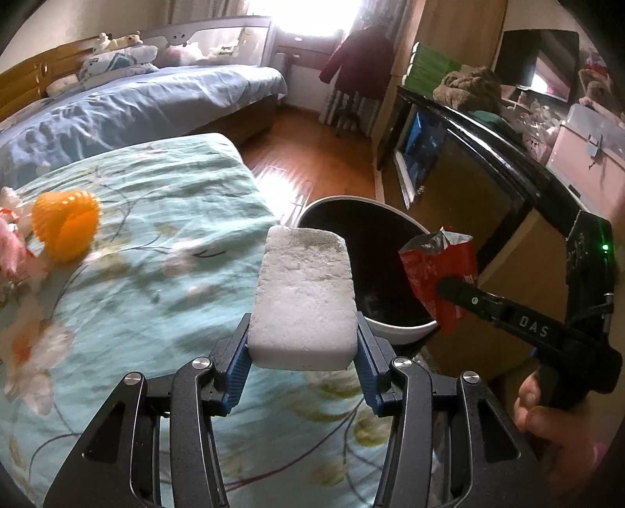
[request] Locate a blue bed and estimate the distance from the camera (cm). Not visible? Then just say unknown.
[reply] (136, 98), 45.0 centimeters
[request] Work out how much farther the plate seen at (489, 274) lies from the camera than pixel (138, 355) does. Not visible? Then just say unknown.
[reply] unknown
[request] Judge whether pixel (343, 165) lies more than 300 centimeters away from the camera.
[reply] no
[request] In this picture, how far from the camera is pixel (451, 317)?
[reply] 17.1 centimeters
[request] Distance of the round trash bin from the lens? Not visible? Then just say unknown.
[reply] 18.4 centimeters
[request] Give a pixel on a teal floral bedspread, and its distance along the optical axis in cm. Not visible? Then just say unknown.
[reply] (156, 274), 15.7 centimeters
